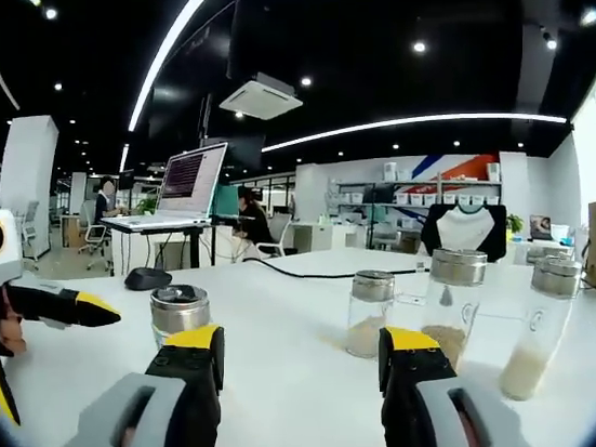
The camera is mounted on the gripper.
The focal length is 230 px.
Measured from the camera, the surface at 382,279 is twenty-one centimetres away.
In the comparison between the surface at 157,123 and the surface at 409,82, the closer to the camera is the surface at 157,123.
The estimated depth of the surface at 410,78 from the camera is two hundred forty-nine centimetres.
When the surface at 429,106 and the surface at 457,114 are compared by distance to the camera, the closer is the surface at 457,114.
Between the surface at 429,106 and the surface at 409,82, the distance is eighty centimetres.
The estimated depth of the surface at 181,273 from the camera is forty-eight centimetres.
